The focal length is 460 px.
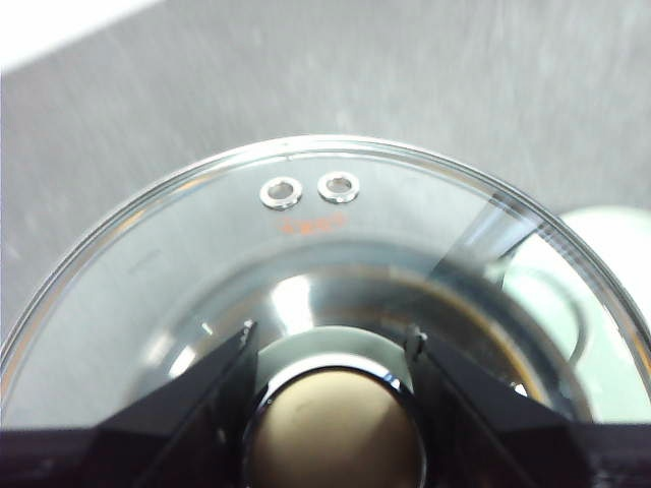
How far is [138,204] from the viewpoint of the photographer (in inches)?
6.70

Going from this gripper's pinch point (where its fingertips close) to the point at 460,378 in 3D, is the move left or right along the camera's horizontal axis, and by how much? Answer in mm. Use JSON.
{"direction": "right", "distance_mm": 26}

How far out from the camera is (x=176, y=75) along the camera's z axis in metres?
0.511

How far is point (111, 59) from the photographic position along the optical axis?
0.525m

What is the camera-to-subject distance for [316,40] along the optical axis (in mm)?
524

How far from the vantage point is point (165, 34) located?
539 millimetres

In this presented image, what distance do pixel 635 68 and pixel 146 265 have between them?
537mm

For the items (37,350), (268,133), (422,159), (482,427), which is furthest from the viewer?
(268,133)

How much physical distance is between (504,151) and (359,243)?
0.333m

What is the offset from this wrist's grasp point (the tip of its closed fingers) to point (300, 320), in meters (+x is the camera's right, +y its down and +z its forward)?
(-0.011, 0.000, 0.030)

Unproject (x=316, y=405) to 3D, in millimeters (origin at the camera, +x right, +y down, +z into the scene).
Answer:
(-3, 34, 98)

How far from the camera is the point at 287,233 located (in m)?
0.173

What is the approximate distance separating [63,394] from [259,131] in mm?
360

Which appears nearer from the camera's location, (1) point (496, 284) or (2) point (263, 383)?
(2) point (263, 383)

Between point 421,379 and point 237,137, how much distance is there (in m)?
0.404

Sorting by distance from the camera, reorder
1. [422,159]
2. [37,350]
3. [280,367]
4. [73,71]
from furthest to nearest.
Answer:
[73,71] → [422,159] → [37,350] → [280,367]

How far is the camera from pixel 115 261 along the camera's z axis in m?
0.164

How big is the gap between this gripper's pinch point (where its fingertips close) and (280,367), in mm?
29

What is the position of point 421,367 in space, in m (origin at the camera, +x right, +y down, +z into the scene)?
(0.021, 0.030, 0.112)

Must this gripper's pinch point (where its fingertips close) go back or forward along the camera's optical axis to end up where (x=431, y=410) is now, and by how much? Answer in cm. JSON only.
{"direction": "back", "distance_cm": 2.6}

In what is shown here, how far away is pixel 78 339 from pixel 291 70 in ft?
1.367

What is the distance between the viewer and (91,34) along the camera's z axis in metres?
0.544

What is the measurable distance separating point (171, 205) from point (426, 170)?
0.324 ft

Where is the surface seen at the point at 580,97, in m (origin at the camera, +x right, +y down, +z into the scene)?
(0.252, -0.151, 0.474)

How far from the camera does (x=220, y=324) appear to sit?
0.162 metres

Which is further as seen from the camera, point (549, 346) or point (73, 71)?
point (73, 71)

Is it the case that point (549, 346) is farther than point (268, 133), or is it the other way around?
point (268, 133)
